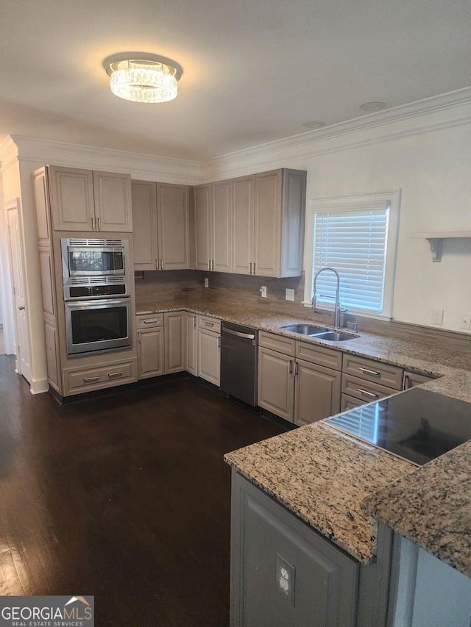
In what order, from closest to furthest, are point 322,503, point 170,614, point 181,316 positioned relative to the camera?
point 322,503 < point 170,614 < point 181,316

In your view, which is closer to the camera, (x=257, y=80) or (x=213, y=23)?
(x=213, y=23)

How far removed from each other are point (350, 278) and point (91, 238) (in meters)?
2.60

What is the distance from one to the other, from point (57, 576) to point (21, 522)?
1.88 ft

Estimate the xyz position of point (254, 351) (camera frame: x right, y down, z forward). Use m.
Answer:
(0.18, 0.37, 3.87)

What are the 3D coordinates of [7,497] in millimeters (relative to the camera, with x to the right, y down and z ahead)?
(-1522, 1235, 2648)

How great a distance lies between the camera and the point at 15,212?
445 cm

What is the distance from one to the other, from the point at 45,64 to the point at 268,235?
7.59 feet

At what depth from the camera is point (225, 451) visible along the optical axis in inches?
129

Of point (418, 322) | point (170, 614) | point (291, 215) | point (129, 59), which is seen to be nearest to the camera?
point (170, 614)

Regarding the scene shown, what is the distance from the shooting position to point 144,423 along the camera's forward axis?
3773 mm

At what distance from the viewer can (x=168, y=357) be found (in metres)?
4.84

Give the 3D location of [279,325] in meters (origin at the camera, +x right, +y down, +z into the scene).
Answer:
(0.42, 0.11, 3.79)

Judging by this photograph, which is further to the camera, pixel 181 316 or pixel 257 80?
pixel 181 316

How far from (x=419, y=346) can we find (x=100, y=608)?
2.62 m

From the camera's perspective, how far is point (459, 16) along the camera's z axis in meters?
1.83

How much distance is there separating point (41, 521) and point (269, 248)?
2932 mm

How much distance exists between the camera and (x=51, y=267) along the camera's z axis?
3.91 meters

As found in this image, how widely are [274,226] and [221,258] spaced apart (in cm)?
99

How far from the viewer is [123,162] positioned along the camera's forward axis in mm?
4773

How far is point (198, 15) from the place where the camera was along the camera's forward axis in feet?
6.07

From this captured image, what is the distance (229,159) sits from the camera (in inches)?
190

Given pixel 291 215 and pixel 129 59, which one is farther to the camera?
pixel 291 215
